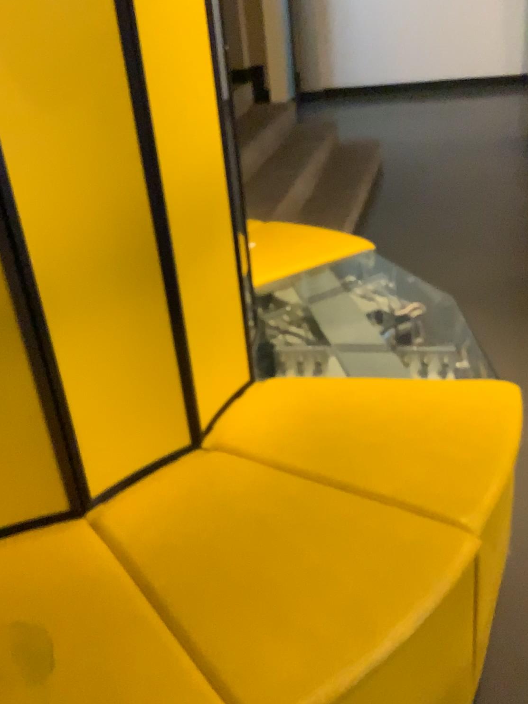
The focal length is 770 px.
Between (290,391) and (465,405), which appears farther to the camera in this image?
(290,391)

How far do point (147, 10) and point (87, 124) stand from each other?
0.76 ft

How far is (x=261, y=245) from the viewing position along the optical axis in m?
2.61

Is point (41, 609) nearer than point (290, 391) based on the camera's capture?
Yes

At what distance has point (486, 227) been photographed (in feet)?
13.3

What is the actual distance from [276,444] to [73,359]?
1.45 ft

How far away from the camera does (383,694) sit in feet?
3.80

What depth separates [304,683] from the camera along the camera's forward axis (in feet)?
3.33

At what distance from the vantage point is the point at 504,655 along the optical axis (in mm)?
1633

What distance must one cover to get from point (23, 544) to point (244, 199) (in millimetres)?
2746

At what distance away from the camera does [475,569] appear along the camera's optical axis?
52.5 inches

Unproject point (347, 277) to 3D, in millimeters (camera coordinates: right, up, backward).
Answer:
(265, 236, -2443)

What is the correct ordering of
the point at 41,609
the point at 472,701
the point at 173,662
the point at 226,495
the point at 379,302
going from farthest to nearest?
the point at 379,302
the point at 472,701
the point at 226,495
the point at 41,609
the point at 173,662

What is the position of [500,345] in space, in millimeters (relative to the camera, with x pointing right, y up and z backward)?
(885, 25, -2876)

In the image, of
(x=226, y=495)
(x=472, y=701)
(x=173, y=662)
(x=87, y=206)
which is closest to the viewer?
(x=173, y=662)

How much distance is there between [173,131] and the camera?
1.40 meters

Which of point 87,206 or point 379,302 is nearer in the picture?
point 87,206

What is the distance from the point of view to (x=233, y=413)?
166 cm

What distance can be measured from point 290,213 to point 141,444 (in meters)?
2.71

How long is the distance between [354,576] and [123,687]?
1.24ft

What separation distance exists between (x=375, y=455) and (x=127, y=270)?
577 mm

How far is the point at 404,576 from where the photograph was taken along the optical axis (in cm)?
117

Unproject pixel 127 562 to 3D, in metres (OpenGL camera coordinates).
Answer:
(-0.23, -0.35, -1.26)
